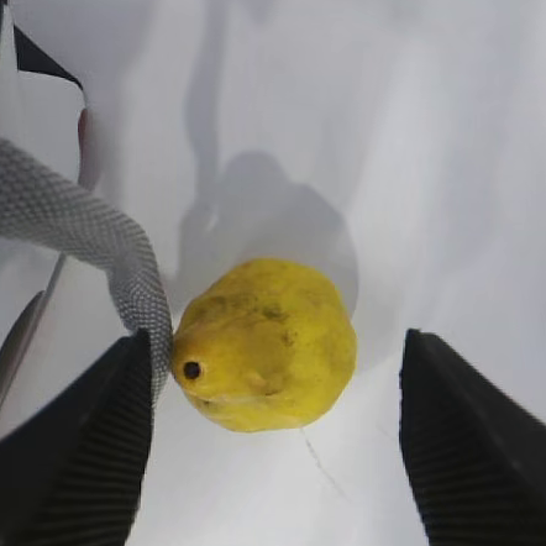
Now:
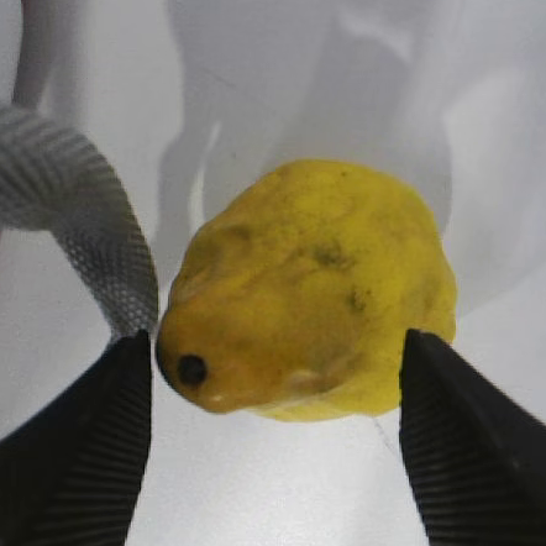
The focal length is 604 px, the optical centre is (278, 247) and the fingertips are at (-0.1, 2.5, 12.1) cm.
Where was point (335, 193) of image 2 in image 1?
[277, 278]
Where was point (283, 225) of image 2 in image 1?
[245, 295]
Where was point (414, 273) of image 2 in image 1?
[324, 325]
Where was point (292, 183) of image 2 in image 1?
[250, 272]
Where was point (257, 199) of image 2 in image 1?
[229, 281]
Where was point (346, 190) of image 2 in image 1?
[283, 276]
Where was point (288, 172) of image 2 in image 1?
[249, 265]
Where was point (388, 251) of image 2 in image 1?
[308, 311]
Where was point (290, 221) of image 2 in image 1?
[249, 293]
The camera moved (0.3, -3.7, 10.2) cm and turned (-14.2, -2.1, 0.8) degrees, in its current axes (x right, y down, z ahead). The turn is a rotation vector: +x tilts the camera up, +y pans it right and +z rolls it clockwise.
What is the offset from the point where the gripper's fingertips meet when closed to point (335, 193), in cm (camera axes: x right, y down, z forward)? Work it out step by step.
Same point in image 1: (277, 278)
Lens distortion: small
Without the rotation = (277, 278) rotated by (14.2, 2.1, -0.8) degrees = (299, 127)
Parallax in y = 127 − 193 = -66 px
Pixels from centre = 127 − 247 = -120 px
Depth = (focal length × move down − pixels from centre × move ahead) ÷ parallax = (604 × (-3.7) − (-120) × 10.2) ÷ (-66) = (-2234.8 − (-1224)) ÷ (-66) = -1010.8 ÷ (-66) = 15.3 cm
Right of the camera = (x − centre x) × depth ÷ focal length = (335 − 278) × 15.3 ÷ 604 = 1.4 cm
Down from the camera = (y − centre y) × depth ÷ focal length = (193 − 247) × 15.3 ÷ 604 = -1.4 cm
Offset = (right, down, depth) − fingertips = (1.4, -1.4, 15.3) − (-0.1, 2.5, 12.1) = (1.5, -3.9, 3.2) cm
Between the fingers? no
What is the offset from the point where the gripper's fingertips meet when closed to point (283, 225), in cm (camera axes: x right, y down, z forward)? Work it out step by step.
Same point in image 1: (245, 295)
Lens distortion: small
Without the rotation = (245, 295) rotated by (14.2, 2.1, -0.8) degrees = (267, 145)
Parallax in y = 145 − 225 = -80 px
Pixels from centre = 145 − 247 = -102 px
Depth = (focal length × move down − pixels from centre × move ahead) ÷ parallax = (604 × (-3.7) − (-102) × 10.2) ÷ (-80) = (-2234.8 − (-1040.4)) ÷ (-80) = -1194.4 ÷ (-80) = 14.9 cm
Right of the camera = (x − centre x) × depth ÷ focal length = (283 − 278) × 14.9 ÷ 604 = 0.1 cm
Down from the camera = (y − centre y) × depth ÷ focal length = (225 − 247) × 14.9 ÷ 604 = -0.5 cm
Offset = (right, down, depth) − fingertips = (0.1, -0.5, 14.9) − (-0.1, 2.5, 12.1) = (0.2, -3.0, 2.8) cm
Between the fingers? no
